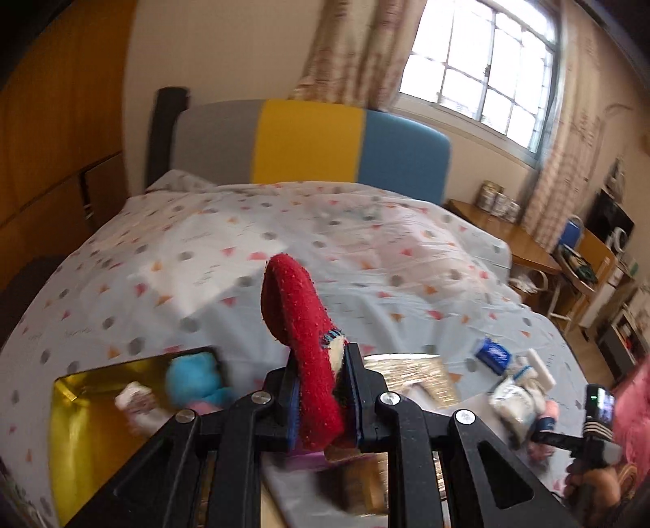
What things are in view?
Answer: Gripper, fuzzy red item, gold tray, bed, headboard, curtains, window, desk
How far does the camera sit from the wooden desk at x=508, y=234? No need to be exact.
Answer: roughly 941 mm
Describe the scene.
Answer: A black gripper holds a fuzzy red item above a bed covered with a patterned sheet. A shiny gold tray and assorted small items lie on the bed. Behind it are a striped headboard, a bright window with curtains, and a cluttered desk area.
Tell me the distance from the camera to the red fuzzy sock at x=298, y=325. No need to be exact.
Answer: roughly 96 mm
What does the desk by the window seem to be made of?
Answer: Wood
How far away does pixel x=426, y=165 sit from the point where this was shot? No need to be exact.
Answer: roughly 829 mm
